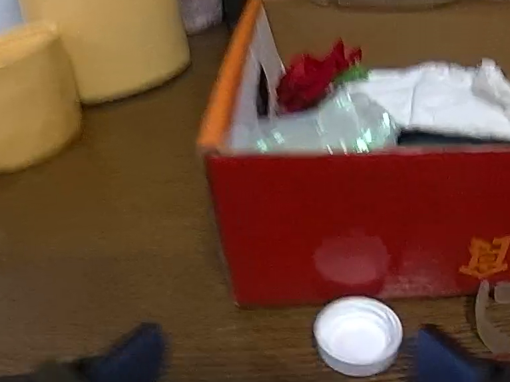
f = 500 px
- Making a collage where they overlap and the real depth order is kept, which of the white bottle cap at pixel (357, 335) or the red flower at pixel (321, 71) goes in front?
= the white bottle cap
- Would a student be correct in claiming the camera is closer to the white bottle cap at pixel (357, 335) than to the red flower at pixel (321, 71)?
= yes
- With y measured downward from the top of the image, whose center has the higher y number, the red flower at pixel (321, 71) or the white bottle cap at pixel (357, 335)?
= the white bottle cap
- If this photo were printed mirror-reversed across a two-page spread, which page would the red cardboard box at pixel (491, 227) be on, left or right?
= left
